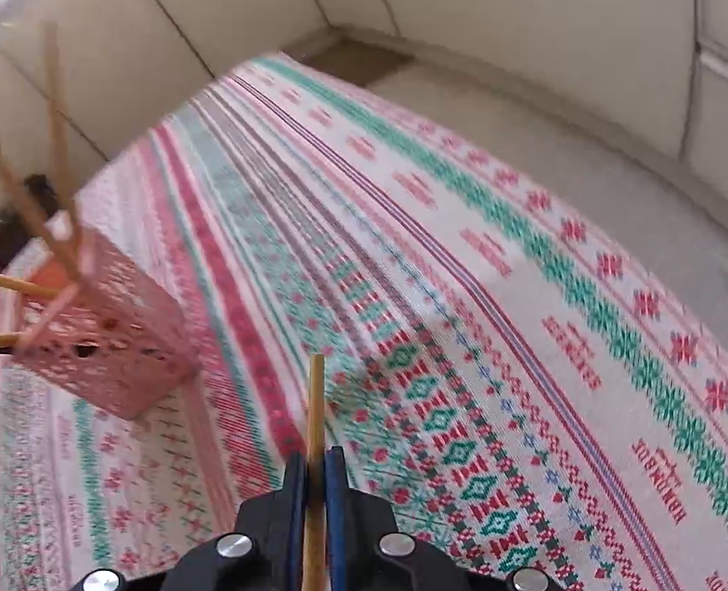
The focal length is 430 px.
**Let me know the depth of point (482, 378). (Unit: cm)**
Somewhere near 18.7 centimeters.

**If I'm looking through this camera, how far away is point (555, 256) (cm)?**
It's about 20.9 centimeters away.

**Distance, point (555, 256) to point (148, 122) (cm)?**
roughly 125.4 centimeters

